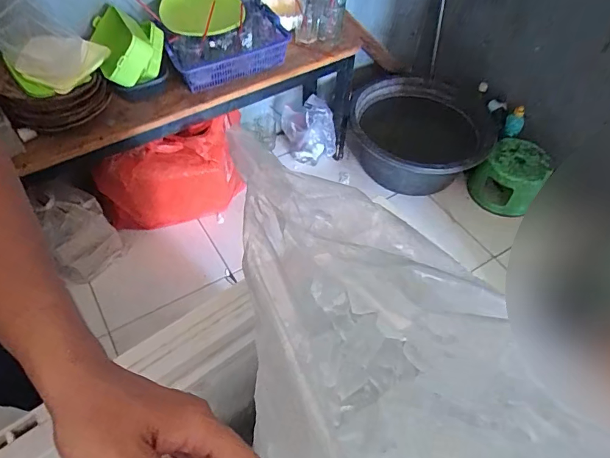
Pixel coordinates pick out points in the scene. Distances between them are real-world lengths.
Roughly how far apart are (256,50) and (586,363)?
1.34m

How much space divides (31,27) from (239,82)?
1.652 ft

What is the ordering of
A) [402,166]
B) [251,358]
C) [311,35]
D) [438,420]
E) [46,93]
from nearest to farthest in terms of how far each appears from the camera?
[438,420]
[251,358]
[46,93]
[311,35]
[402,166]

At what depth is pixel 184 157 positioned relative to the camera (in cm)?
125.3

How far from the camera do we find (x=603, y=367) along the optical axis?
1.30 metres

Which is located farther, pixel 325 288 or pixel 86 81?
pixel 86 81

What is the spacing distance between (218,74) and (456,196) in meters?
0.96

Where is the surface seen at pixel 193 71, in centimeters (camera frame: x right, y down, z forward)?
(-30.1, -42.4, 117.5)

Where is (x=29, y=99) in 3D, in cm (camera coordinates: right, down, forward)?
(-65.6, -30.9, 103.2)

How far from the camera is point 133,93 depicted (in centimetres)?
113.1

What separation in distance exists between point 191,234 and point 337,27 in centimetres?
83.2

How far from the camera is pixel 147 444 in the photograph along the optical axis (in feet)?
0.82

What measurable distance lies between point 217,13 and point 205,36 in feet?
0.22

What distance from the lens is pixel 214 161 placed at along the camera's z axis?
1283mm

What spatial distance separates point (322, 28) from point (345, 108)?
34.3 centimetres

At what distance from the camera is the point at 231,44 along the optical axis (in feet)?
3.89

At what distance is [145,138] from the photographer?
3.941 ft

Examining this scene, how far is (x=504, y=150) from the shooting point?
1.60m

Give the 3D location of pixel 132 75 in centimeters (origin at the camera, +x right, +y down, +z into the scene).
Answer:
(-44.4, -39.5, 111.9)

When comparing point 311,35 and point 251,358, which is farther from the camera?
point 311,35

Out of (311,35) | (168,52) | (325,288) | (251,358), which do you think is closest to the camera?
(325,288)

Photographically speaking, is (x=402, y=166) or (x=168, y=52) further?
(x=402, y=166)

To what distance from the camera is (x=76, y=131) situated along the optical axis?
106.6cm
